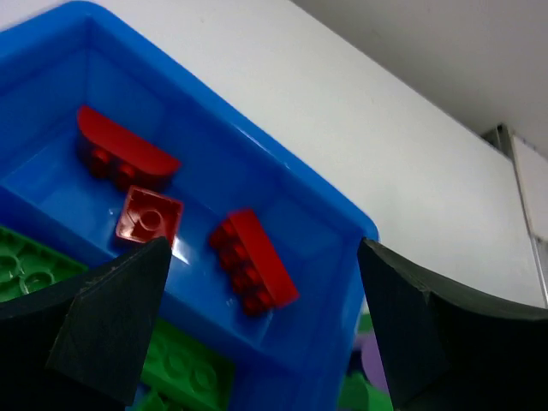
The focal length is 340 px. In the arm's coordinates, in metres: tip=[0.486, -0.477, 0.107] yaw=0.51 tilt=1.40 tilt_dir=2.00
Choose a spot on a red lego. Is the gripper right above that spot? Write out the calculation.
Red lego: at (259, 277)
Going straight down, the gripper lands at: (211, 292)
Offset right in the image: about 0.020 m
Offset up in the image: about 0.003 m
Image right, in the arm's axes = (cos(yaw), sin(yaw)) = (cos(0.51), sin(0.51)) = (0.873, 0.488)
Image up, in the arm's axes = (-sin(yaw), cos(yaw)) = (-0.488, 0.873)
Move = offset right * image right + offset up * image up = 0.020 * (0.873, 0.488) + 0.003 * (-0.488, 0.873) = (0.016, 0.012) m
Goal = tip + move = (0.486, -0.477) + (0.016, 0.012) = (0.502, -0.465) m
Distance to move = sqrt(0.016^2 + 0.012^2) = 0.02000 m
Lined up (within 0.02 m)? 0.02000 >= 0.02, so no
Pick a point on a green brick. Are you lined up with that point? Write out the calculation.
Green brick: at (183, 370)
Going straight down, the gripper lands at: (211, 292)
Offset right in the image: about -0.016 m
Offset up in the image: about -0.046 m
Image right, in the arm's axes = (cos(yaw), sin(yaw)) = (cos(0.51), sin(0.51)) = (0.873, 0.488)
Image up, in the arm's axes = (-sin(yaw), cos(yaw)) = (-0.488, 0.873)
Move = offset right * image right + offset up * image up = -0.016 * (0.873, 0.488) + (-0.046) * (-0.488, 0.873) = (0.008, -0.048) m
Goal = tip + move = (0.486, -0.477) + (0.008, -0.048) = (0.494, -0.525) m
Distance to move = sqrt(0.008^2 + (-0.048)^2) = 0.049 m
Lined up (within 0.02 m)? 0.049 >= 0.02, so no
